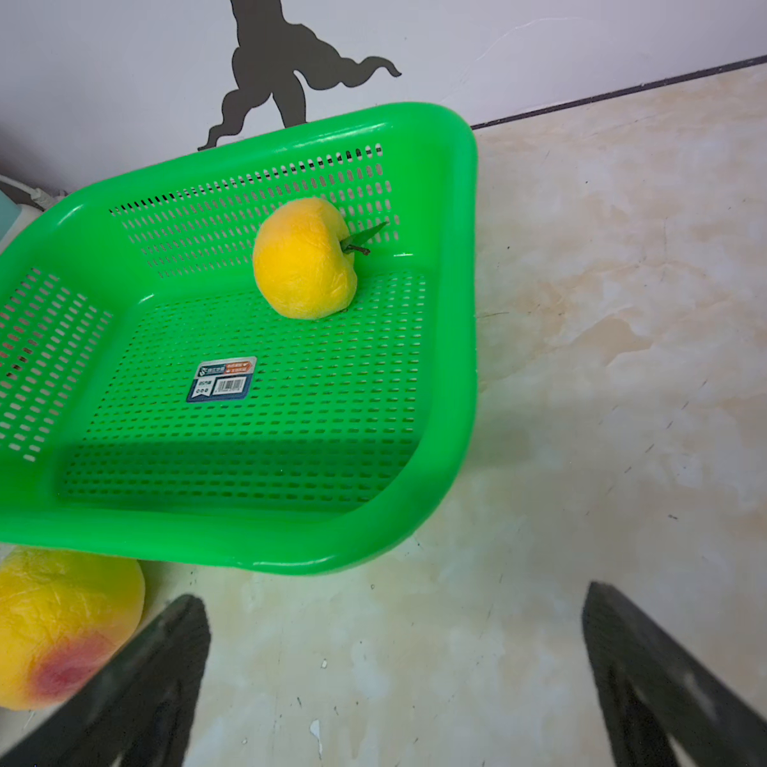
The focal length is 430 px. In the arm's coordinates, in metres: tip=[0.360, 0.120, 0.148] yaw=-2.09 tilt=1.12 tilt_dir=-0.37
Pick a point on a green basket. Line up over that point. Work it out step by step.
Green basket: pixel (39, 438)
Going straight down, the gripper lands at: (482, 669)
Offset right in the picture: about -0.322 m
Offset up in the picture: about 0.142 m
Picture right, in the arm's axes = (cos(yaw), sin(yaw)) = (cos(-2.09), sin(-2.09)) = (-0.496, -0.868)
Picture up, in the arm's axes = (-sin(yaw), cos(yaw)) = (0.868, -0.496)
Move = offset right * picture right + offset up * picture up = -0.322 * (-0.496, -0.868) + 0.142 * (0.868, -0.496) = (0.283, 0.209) m
Target = tip + move = (0.360, 0.120) + (0.283, 0.209) = (0.643, 0.329) m
Length of the move = sqrt(0.283^2 + 0.209^2) = 0.352 m
Lined up before moving (within 0.02 m)? 0.352 >= 0.02, so no
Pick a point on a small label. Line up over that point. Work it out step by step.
Small label: pixel (223, 376)
Going straight down, the gripper lands at: (482, 669)
Offset right in the picture: about -0.178 m
Offset up in the picture: about 0.179 m
Picture right, in the arm's axes = (cos(yaw), sin(yaw)) = (cos(-2.09), sin(-2.09)) = (-0.496, -0.868)
Picture up, in the arm's axes = (-sin(yaw), cos(yaw)) = (0.868, -0.496)
Move = offset right * picture right + offset up * picture up = -0.178 * (-0.496, -0.868) + 0.179 * (0.868, -0.496) = (0.244, 0.066) m
Target = tip + move = (0.360, 0.120) + (0.244, 0.066) = (0.604, 0.186) m
Length of the move = sqrt(0.244^2 + 0.066^2) = 0.253 m
Lined up before moving (within 0.02 m)? 0.253 >= 0.02, so no
